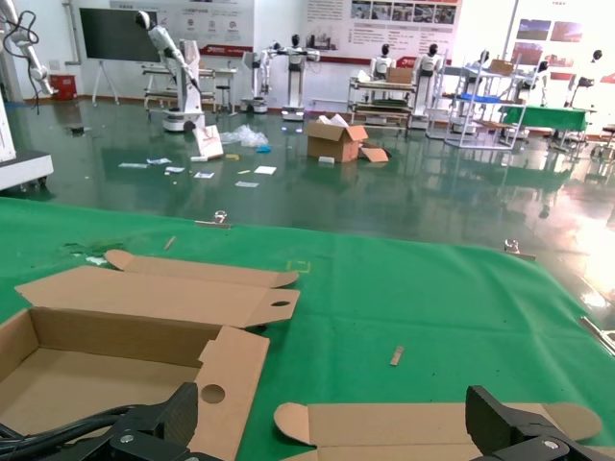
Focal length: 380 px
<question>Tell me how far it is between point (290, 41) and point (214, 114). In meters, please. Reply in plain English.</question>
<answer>Measured point to point, point (290, 41) and point (214, 114) are 1.52 metres apart.</answer>
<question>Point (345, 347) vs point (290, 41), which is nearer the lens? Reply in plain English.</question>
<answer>Out of point (345, 347) and point (290, 41), closest to the camera is point (345, 347).</answer>
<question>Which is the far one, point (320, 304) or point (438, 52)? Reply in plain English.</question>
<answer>Between point (320, 304) and point (438, 52), the object deeper in the scene is point (438, 52).</answer>
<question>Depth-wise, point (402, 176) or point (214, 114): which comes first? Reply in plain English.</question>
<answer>In the comparison between point (402, 176) and point (214, 114), the closer to the camera is point (402, 176).</answer>
